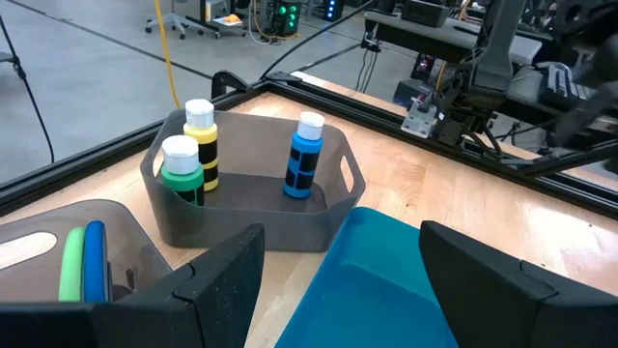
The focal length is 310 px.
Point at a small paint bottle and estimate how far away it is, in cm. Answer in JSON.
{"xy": [181, 169], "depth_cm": 25.1}
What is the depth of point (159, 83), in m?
2.614
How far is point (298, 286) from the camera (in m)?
0.287
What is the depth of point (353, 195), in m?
0.293
